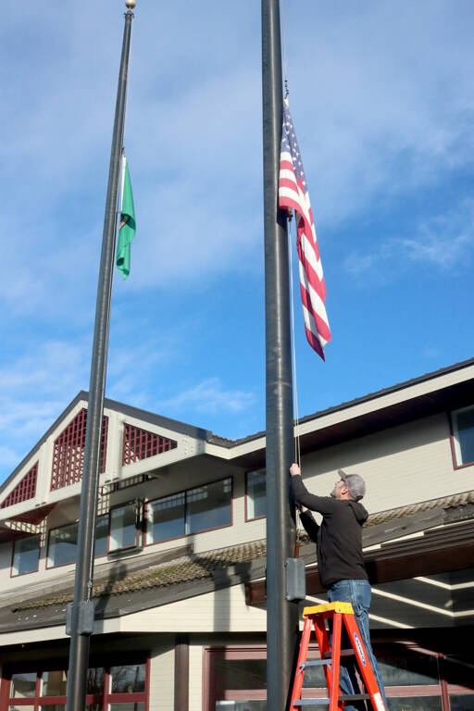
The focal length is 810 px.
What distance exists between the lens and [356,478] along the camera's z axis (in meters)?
6.54

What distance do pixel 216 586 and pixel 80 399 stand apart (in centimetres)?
1037

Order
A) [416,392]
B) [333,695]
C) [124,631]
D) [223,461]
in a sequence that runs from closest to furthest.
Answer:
[333,695], [124,631], [416,392], [223,461]

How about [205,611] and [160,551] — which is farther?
[160,551]

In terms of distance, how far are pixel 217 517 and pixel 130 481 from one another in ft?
10.9

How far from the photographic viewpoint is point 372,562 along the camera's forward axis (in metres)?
9.98

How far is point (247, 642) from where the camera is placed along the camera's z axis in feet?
40.7

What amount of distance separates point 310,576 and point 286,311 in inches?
217

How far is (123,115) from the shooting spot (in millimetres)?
12766

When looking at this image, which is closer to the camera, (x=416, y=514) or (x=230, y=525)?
(x=416, y=514)

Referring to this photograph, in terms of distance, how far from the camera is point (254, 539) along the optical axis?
1642 cm

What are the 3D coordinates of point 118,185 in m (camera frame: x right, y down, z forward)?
(-1.87, -2.69, 12.76)

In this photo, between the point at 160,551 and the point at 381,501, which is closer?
the point at 381,501

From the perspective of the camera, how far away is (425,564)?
32.1ft

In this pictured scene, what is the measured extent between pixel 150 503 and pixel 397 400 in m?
7.86

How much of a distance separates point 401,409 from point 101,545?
378 inches

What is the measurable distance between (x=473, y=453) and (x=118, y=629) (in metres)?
6.43

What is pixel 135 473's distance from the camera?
18125 mm

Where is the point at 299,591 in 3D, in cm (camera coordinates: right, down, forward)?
(45, 170, 581)

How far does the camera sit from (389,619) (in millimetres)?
12578

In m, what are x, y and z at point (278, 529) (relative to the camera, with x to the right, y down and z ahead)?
(0.31, 1.30, 6.02)

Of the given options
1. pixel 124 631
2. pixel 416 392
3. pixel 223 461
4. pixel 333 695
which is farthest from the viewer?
pixel 223 461

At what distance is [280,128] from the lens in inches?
301
